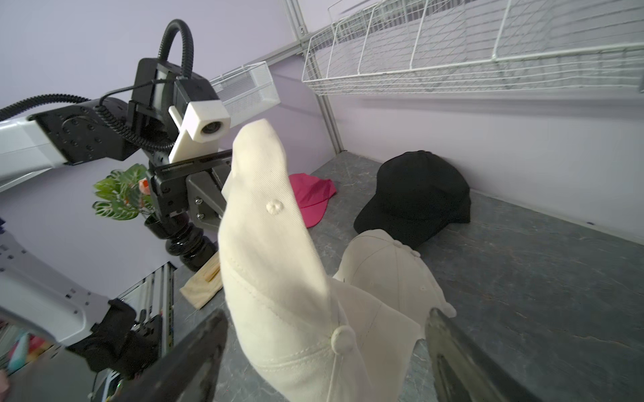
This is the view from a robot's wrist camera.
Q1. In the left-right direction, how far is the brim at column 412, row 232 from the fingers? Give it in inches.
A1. 6.8 in right.

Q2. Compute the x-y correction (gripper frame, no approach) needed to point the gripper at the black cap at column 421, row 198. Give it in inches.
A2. It's 6.9 in right and 4.0 in down.

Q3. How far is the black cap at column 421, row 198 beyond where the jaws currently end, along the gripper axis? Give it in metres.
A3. 0.307 m in the pointing direction.

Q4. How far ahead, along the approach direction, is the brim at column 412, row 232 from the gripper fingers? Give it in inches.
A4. 12.1 in from the fingertips.

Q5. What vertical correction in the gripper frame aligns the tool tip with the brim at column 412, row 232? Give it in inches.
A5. Move the gripper 6.8 in down.

